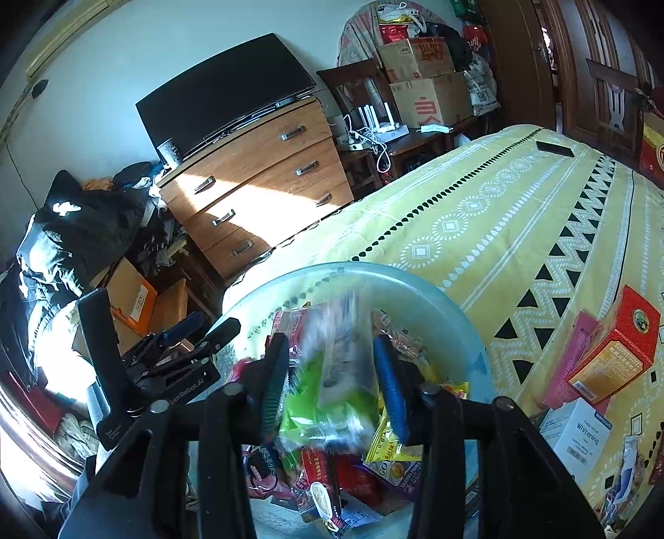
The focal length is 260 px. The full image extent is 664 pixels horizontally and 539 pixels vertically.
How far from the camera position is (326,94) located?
1198 mm

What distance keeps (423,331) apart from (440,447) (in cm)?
23.7

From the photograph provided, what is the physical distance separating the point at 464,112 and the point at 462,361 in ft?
5.388

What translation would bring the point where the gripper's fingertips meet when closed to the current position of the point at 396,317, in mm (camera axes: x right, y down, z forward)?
(79, 15, 172)

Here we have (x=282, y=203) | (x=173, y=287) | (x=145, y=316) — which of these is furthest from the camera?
(x=282, y=203)

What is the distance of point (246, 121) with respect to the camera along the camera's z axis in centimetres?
91.8

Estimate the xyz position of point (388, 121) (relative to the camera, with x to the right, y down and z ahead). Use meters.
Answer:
(0.319, -0.864, 1.215)

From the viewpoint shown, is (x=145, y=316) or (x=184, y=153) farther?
(x=184, y=153)

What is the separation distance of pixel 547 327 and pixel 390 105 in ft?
4.857

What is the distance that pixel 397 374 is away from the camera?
0.086 metres

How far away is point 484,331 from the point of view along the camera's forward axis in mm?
316

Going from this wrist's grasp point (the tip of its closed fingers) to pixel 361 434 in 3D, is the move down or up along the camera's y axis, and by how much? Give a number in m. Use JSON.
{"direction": "down", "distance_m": 0.096}

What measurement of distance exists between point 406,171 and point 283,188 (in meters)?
0.647

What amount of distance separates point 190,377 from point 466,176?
2.368 ft

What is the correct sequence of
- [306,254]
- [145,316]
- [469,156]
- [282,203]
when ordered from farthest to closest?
[282,203]
[145,316]
[469,156]
[306,254]

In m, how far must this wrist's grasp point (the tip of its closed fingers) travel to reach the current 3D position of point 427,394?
0.065

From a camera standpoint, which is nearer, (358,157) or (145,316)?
(145,316)

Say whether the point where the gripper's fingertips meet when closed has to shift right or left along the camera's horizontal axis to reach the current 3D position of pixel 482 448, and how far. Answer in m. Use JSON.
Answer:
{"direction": "right", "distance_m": 0.047}

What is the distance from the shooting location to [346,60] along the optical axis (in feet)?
3.750

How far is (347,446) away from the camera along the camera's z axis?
0.607 ft

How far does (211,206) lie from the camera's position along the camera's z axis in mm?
941

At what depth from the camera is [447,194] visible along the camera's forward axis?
555 mm

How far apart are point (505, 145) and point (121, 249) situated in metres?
1.435

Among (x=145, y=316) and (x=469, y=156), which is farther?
(x=145, y=316)

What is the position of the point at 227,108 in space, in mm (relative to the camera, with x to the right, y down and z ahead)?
(-476, -768, 911)

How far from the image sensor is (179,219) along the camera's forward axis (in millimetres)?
897

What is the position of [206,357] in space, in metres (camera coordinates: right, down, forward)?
(-0.100, 0.065, 0.179)
